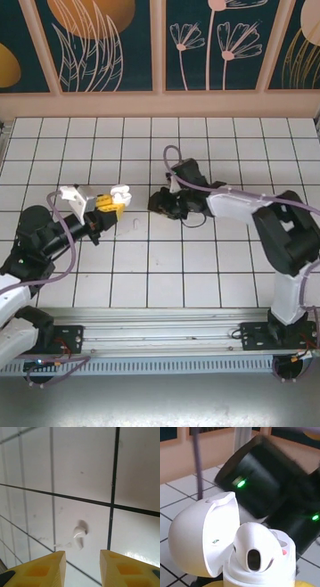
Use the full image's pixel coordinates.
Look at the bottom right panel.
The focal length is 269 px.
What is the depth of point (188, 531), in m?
0.073
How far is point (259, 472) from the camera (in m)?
0.253
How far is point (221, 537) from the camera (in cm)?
8.0
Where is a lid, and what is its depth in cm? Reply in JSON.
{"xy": [201, 541], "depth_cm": 7.1}
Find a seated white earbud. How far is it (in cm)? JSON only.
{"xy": [255, 554], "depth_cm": 7.2}
